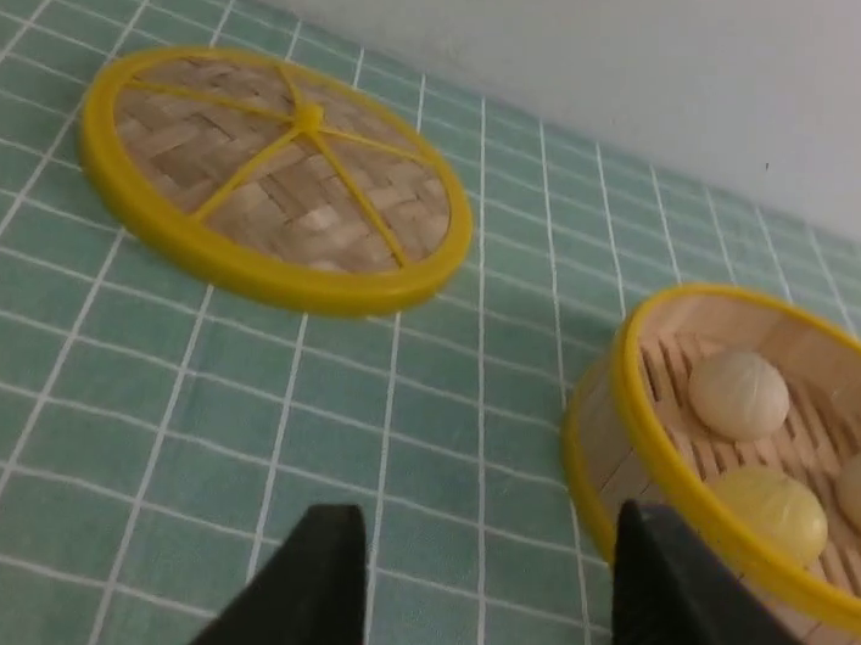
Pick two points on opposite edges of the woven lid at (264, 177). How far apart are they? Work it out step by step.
Real size ≈ 21.8 cm
Endpoints: (85, 114), (466, 249)
Size in pixels = √((466 - 85)² + (249 - 114)²) = 404 px
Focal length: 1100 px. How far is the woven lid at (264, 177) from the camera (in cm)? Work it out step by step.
Distance = focal length × real size / size in pixels = 1100 × 21.8 / 404 = 59.4 cm
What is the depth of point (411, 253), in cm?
60.2
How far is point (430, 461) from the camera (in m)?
0.51
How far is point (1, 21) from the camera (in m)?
0.64
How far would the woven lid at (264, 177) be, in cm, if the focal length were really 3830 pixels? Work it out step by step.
Distance = focal length × real size / size in pixels = 3830 × 21.8 / 404 = 206.7 cm
